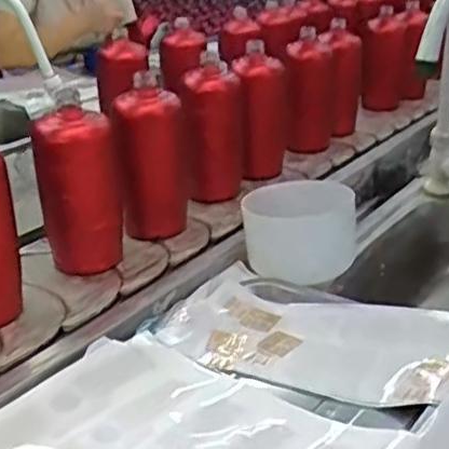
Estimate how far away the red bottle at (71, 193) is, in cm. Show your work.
Edges: (64, 89), (92, 274)
True span ~ 20.5 cm
Apparent span = sqrt((92 - 64)**2 + (274 - 89)**2) = 187 px
Focal length ~ 700 px
Distance = focal length * true span / apparent span = 700 * 20.5 / 187 = 76.7 cm
